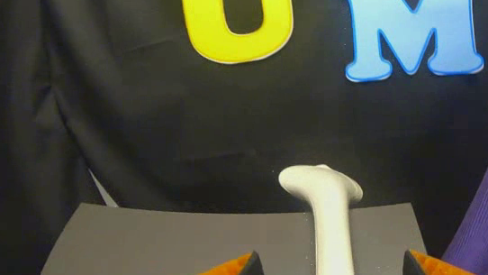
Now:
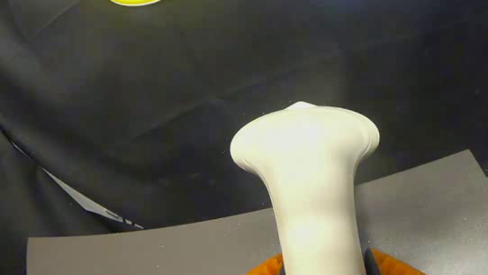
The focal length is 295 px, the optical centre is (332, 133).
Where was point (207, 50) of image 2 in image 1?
[258, 111]
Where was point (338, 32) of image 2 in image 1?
[358, 120]
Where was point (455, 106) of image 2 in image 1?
[441, 193]
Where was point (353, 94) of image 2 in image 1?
[358, 169]
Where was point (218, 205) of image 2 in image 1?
hidden
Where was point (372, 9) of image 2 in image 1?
[387, 106]
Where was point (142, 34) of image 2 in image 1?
[214, 86]
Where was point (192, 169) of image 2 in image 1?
[212, 200]
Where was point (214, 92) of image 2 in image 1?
[253, 144]
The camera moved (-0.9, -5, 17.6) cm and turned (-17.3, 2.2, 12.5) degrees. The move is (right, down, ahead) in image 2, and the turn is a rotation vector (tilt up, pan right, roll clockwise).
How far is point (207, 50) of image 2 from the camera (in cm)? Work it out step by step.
In image 1: (258, 111)
Lens distortion: too large to triangulate
Depth by eye ~ 52.7 cm
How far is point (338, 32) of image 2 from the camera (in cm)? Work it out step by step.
In image 1: (358, 120)
Lens distortion: too large to triangulate
Depth by eye ~ 57.5 cm
